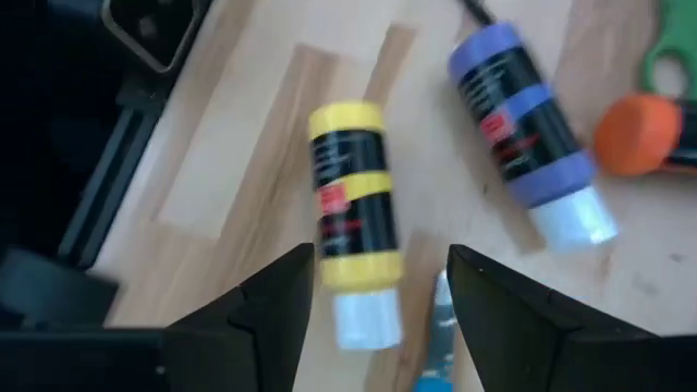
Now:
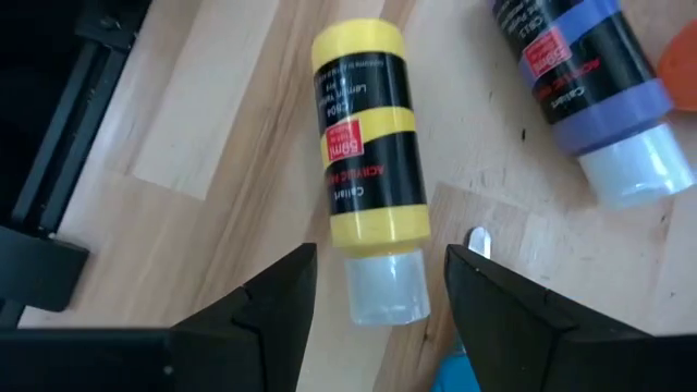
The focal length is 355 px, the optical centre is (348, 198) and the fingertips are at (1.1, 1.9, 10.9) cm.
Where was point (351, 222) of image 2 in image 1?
[337, 265]
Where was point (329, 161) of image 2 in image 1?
[320, 215]
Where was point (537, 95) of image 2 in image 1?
[492, 158]
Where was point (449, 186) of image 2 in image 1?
[423, 232]
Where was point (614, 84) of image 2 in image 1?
[549, 155]
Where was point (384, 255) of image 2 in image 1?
[365, 292]
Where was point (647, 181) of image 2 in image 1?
[582, 231]
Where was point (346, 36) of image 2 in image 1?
[336, 115]
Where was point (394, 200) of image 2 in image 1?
[373, 247]
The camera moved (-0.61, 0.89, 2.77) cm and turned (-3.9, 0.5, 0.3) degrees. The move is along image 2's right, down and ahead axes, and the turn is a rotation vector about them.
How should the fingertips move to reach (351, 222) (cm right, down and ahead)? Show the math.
Same point in image 1: (337, 265)
Lens distortion: small
Without the rotation = (337, 265) rotated by (3.9, -0.5, -0.3) degrees = (334, 240)
Parallax in y = 240 − 222 = 18 px
Pixels from centre = 240 − 198 = 42 px
Depth = (focal length × move down − pixels from centre × move ahead) ÷ parallax = (355 × 0.89 − 42 × 2.77) ÷ 18 = (315.95 − 116.34) ÷ 18 = 199.61 ÷ 18 = 11.1 cm
Right of the camera = (x − centre x) × depth ÷ focal length = (351 − 348) × 11.1 ÷ 355 = 0.1 cm
Down from the camera = (y − centre y) × depth ÷ focal length = (222 − 198) × 11.1 ÷ 355 = 0.8 cm
From the fingertips = (right, down, depth) − fingertips = (0.1, 0.8, 11.1) − (1.1, 1.9, 10.9) = (-1.0, -1.1, 0.2) cm
Is that point where the fingertips would close? maybe
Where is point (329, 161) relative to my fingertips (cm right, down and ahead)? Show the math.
Same point in image 1: (320, 215)
Lens distortion: small
Without the rotation = (320, 215) rotated by (3.9, -0.5, -0.3) degrees = (317, 191)
Parallax in y = 191 − 161 = 30 px
Pixels from centre = 191 − 198 = -7 px
Depth = (focal length × move down − pixels from centre × move ahead) ÷ parallax = (355 × 0.89 − (-7) × 2.77) ÷ 30 = (315.95 − (-19.39)) ÷ 30 = 335.34 ÷ 30 = 11.2 cm
Right of the camera = (x − centre x) × depth ÷ focal length = (329 − 348) × 11.2 ÷ 355 = -0.6 cm
Down from the camera = (y − centre y) × depth ÷ focal length = (161 − 198) × 11.2 ÷ 355 = -1.2 cm
From the fingertips = (right, down, depth) − fingertips = (-0.6, -1.2, 11.2) − (1.1, 1.9, 10.9) = (-1.7, -3.1, 0.3) cm
Is that point where the fingertips would close? no
